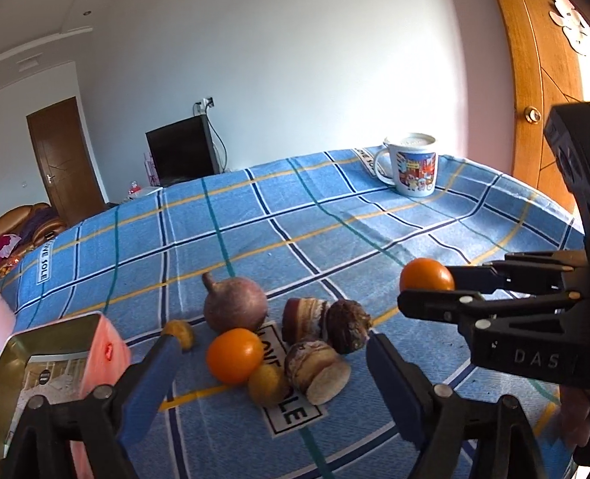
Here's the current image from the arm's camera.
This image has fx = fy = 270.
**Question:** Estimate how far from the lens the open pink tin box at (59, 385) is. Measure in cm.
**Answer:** 14.0 centimeters

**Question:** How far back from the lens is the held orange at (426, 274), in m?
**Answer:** 0.149 meters

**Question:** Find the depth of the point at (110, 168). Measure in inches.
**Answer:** 117.2 inches

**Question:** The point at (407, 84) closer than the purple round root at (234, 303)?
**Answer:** nope

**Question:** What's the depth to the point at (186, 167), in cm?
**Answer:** 170.4 centimeters

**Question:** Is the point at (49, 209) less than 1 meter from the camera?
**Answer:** nope

